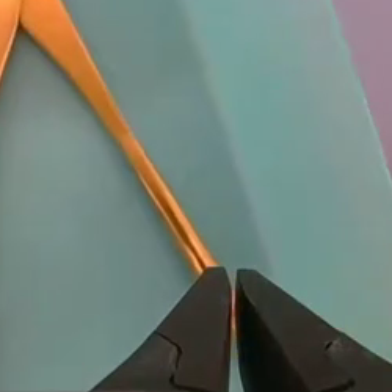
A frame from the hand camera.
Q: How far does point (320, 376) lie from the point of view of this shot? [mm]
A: The depth is 62mm.
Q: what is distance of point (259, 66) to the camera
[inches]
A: Depth: 6.7in.
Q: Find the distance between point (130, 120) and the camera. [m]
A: 0.159m, roughly.
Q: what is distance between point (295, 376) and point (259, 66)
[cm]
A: Looks like 12.6cm.
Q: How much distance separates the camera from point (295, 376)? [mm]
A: 64mm or so.
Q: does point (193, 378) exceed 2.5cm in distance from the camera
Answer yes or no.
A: Yes
